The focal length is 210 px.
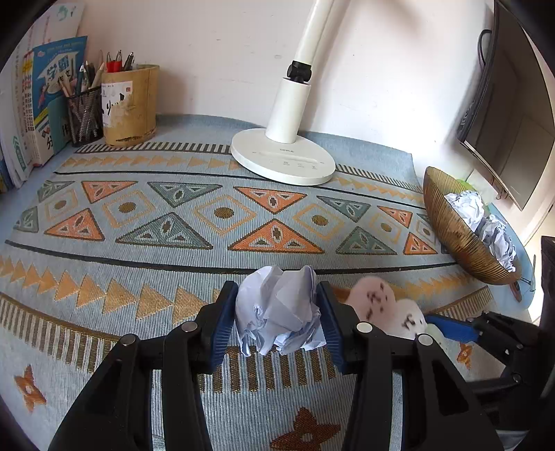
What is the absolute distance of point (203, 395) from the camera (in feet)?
0.293

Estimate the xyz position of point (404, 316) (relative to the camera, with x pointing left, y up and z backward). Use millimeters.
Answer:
(-94, -62, -125)

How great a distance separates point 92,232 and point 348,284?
23.3 cm

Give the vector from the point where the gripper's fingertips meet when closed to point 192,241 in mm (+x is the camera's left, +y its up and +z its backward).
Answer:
(67, 27, -33)

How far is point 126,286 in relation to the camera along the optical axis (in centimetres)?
12.0

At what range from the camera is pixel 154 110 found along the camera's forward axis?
252mm

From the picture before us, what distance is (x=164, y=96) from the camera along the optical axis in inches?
11.05

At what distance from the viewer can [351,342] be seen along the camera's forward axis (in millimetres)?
70

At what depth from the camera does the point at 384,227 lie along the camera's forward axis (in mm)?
247

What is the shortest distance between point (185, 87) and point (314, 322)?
383 mm

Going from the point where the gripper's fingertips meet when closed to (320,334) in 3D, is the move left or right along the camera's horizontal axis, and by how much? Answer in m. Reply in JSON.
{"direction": "right", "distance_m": 0.024}

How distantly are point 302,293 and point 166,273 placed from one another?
3.97 inches

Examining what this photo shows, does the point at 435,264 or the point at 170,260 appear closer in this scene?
the point at 170,260

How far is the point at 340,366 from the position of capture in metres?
0.065

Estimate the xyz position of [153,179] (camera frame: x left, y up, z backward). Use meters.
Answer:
(0.135, 0.058, -0.205)

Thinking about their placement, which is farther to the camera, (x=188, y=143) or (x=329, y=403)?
(x=188, y=143)

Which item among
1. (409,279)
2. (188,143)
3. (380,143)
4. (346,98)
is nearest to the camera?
(409,279)

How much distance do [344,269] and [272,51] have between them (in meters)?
0.340

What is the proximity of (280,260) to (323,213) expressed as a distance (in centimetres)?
8.7

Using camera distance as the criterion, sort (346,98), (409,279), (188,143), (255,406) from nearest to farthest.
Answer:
(255,406), (409,279), (188,143), (346,98)

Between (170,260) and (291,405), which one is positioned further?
(170,260)

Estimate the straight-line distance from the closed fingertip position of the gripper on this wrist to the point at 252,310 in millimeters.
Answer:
42

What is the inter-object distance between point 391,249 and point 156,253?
0.237 meters

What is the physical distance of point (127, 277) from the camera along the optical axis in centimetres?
12.5

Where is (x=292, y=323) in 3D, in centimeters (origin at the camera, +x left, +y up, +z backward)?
(-0.7, -3.8, -8.4)

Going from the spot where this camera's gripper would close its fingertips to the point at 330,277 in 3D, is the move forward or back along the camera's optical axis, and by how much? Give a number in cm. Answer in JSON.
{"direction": "forward", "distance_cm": 4.2}

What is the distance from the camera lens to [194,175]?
0.737 ft
